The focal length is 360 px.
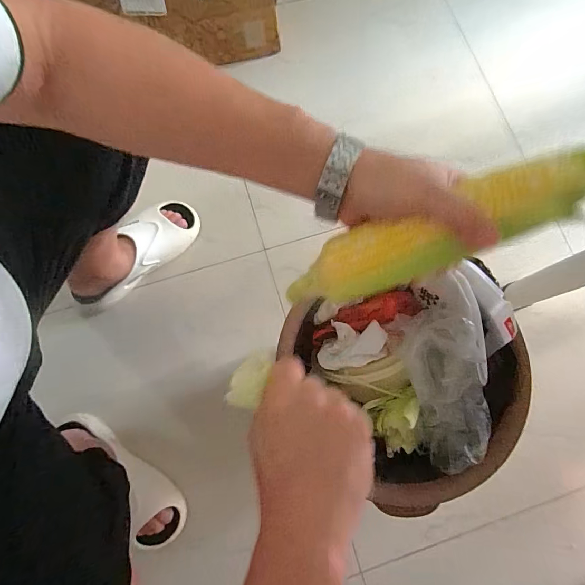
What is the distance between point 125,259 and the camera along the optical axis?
0.660m

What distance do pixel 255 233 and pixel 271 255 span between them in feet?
0.191

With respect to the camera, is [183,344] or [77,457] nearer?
[77,457]

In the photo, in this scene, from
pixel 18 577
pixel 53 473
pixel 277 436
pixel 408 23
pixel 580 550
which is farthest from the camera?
pixel 408 23

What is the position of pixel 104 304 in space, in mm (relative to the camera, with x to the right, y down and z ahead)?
(-353, 21, 717)

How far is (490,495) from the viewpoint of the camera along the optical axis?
61.7 cm

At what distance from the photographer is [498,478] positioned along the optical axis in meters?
0.626

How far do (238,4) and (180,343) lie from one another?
685 millimetres

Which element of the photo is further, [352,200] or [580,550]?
[580,550]

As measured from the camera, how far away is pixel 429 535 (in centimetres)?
61.1

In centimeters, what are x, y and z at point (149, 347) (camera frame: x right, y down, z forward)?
(-27.6, 10.8, 73.4)

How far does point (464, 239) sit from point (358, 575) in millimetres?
631

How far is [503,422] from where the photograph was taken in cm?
38.8

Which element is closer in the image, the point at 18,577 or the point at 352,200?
the point at 352,200

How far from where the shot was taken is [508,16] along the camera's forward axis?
835 mm

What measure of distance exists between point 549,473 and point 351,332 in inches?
19.69

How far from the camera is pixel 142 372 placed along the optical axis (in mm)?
726

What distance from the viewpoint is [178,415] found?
698 mm

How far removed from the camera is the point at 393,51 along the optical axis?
888mm

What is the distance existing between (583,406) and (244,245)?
72.9 centimetres

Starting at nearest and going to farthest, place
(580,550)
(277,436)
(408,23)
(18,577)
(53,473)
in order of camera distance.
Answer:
(277,436) → (18,577) → (53,473) → (580,550) → (408,23)

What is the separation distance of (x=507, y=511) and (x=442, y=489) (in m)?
0.350

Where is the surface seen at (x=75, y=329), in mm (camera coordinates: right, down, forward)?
(-410, 70, 726)
